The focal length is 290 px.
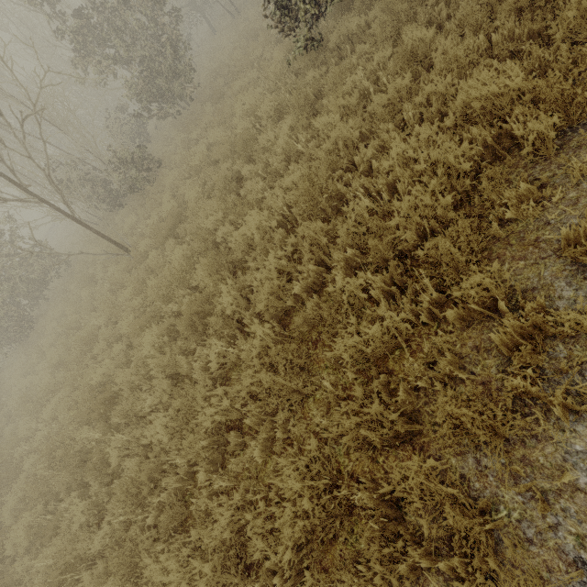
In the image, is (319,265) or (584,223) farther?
(319,265)

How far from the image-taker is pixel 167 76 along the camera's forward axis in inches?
483

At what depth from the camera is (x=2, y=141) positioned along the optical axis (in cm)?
673

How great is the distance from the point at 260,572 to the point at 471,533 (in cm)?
198

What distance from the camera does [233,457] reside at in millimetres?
3898

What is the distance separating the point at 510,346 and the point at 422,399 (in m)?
0.89

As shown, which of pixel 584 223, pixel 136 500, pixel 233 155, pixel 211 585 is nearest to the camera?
pixel 584 223

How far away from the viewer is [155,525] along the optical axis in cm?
423

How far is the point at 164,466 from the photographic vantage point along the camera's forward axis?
13.4ft

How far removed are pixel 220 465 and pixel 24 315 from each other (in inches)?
558

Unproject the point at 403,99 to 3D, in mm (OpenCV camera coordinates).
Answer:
(1718, -3041, 4602)

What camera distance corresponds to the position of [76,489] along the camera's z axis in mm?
5613

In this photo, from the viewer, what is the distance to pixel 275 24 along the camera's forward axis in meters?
6.69

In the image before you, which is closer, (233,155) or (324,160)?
(324,160)

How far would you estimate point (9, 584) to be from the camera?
535 centimetres

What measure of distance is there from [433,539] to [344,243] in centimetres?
307

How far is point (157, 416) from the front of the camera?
4.86m

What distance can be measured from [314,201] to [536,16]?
3.44 m

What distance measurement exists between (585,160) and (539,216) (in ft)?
2.01

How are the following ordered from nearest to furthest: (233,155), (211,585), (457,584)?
(457,584) → (211,585) → (233,155)

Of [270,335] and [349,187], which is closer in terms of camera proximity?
[270,335]

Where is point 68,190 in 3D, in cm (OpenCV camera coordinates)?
(-988, -453, 1288)

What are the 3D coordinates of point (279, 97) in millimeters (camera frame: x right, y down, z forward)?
(-361, -4970, 7449)
